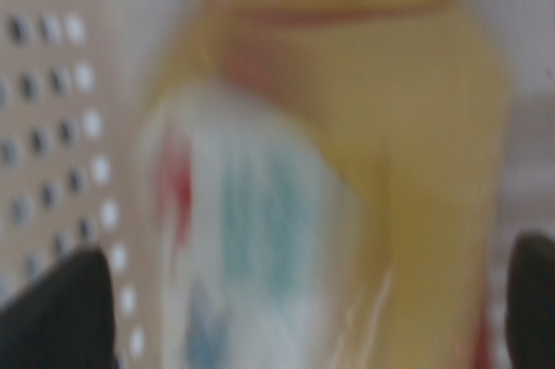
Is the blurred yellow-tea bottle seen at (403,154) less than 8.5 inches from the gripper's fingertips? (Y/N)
Y
